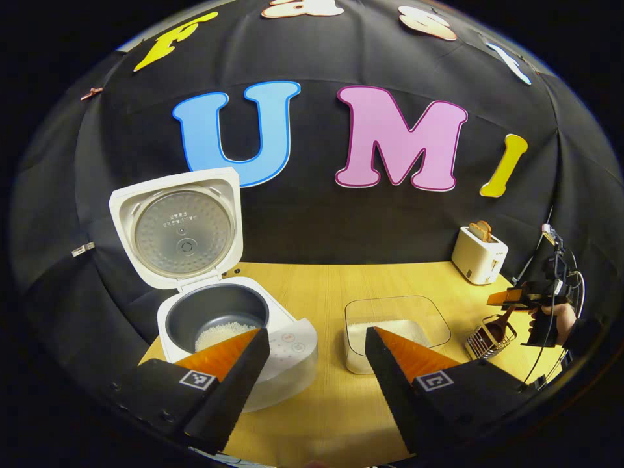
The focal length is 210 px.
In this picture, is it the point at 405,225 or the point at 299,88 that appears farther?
the point at 405,225

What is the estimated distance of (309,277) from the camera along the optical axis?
0.664m

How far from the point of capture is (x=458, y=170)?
1.462 ft

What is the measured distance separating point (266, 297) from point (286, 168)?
0.333 metres

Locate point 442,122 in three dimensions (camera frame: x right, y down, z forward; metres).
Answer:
(0.319, -0.318, 0.370)

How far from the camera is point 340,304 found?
1.758 ft

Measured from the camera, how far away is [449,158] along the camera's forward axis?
1.407ft

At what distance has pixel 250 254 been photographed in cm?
67.4

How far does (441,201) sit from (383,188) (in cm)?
19.0

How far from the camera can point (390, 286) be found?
1.945 feet

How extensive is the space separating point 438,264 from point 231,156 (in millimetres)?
789

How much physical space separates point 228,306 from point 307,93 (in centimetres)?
55.4

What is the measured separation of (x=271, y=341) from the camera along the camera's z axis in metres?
0.224

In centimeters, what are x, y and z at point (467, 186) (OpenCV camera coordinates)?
(45.2, -16.2, 47.1)

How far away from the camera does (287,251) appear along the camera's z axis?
2.230 ft

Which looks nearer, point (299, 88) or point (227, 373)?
point (227, 373)

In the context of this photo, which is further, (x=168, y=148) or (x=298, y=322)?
(x=168, y=148)
